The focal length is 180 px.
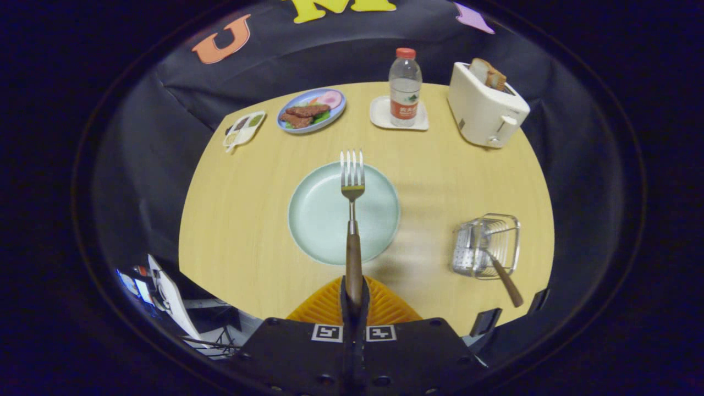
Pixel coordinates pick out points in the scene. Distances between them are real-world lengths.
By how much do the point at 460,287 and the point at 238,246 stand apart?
46.7 centimetres

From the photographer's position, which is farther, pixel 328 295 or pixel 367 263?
pixel 367 263

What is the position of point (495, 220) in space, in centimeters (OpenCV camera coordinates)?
(26.5, 4.4, 26.1)

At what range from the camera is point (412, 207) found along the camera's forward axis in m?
0.307

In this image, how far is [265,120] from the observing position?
477mm

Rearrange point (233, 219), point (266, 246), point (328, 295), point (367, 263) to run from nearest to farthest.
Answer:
point (328, 295)
point (367, 263)
point (266, 246)
point (233, 219)

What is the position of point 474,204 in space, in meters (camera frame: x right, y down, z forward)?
(0.225, 0.009, 0.286)

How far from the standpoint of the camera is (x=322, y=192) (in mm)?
339

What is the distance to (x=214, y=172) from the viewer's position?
0.439 m

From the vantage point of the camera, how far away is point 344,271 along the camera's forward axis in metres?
0.285

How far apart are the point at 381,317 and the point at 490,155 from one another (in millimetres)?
428

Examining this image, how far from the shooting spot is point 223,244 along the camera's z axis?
0.337 metres

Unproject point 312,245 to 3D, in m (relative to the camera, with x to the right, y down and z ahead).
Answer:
(-0.080, 0.092, 0.302)

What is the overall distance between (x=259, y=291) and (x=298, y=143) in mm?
410

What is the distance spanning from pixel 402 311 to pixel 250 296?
37.4 centimetres

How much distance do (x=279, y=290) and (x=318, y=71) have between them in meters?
0.803

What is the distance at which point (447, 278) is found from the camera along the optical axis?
0.807 ft

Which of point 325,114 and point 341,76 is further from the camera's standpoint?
point 341,76

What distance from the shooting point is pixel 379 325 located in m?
0.069

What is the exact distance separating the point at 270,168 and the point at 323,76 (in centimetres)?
49.0

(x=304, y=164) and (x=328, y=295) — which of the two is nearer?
(x=328, y=295)

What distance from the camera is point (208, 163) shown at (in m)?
0.466

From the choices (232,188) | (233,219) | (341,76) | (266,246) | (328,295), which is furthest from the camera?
(341,76)
